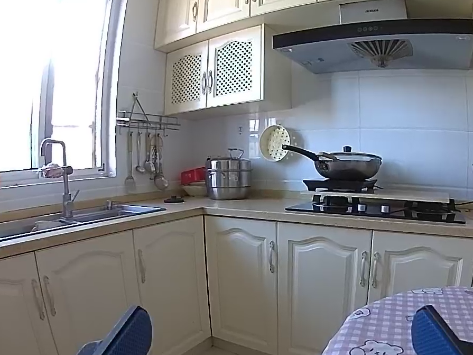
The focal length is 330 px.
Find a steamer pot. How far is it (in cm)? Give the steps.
Pixel: (229, 179)
Endpoints: (205, 174), (250, 174)
Size in the image = 250 - 205 = 45 px
True size ≈ 26.4 cm
Depth = focal length × true size / size in the image = 330 × 26.4 / 45 = 193.6 cm
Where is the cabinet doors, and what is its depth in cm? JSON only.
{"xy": [324, 290], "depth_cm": 133.0}
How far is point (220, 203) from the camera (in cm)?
169.0
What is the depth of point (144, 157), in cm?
186.7
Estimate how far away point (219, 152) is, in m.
2.17
